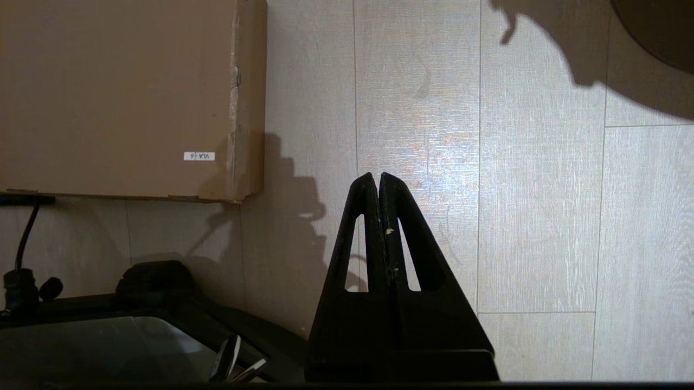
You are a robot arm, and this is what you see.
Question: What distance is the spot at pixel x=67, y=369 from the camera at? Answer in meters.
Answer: approximately 0.406 meters

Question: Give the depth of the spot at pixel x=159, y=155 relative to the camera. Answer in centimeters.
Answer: approximately 44.1 centimeters

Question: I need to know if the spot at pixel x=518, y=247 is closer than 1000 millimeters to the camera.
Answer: yes

